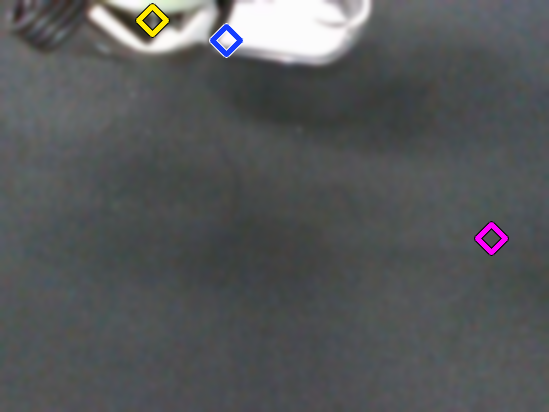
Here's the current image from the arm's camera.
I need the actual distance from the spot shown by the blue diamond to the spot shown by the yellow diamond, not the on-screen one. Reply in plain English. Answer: About 25 millimeters, straight-line.
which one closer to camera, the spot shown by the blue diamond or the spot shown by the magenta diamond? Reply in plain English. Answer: The spot shown by the magenta diamond is closer.
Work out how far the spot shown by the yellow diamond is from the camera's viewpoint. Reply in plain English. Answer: Close to 155 millimeters.
